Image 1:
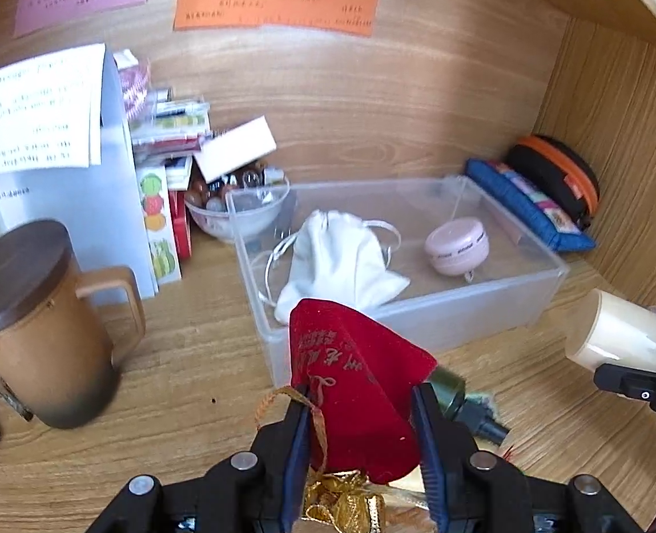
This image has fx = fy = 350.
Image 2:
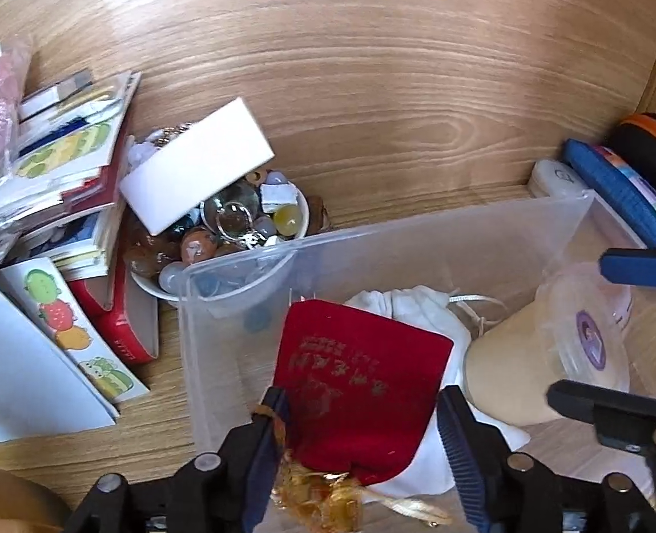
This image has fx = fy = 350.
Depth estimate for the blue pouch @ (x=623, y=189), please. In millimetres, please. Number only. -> 234
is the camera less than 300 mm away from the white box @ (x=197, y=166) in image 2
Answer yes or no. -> yes
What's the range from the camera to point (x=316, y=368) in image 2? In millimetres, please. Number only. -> 126
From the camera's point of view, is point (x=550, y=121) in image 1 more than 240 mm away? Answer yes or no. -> yes
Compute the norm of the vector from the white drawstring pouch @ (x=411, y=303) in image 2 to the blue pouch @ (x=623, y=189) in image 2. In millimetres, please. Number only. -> 265
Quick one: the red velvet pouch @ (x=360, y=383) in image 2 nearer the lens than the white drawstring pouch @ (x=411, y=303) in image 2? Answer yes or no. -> yes
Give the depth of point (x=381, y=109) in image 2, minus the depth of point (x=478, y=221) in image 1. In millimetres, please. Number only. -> -80
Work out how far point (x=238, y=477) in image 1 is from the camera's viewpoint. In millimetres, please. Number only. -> 67
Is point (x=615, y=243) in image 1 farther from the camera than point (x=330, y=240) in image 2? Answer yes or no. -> yes
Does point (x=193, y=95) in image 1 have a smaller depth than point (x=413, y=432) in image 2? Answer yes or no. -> no
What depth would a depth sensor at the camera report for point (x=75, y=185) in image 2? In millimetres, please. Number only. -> 94
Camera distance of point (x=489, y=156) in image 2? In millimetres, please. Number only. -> 289
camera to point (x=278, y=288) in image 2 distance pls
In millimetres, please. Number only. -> 169
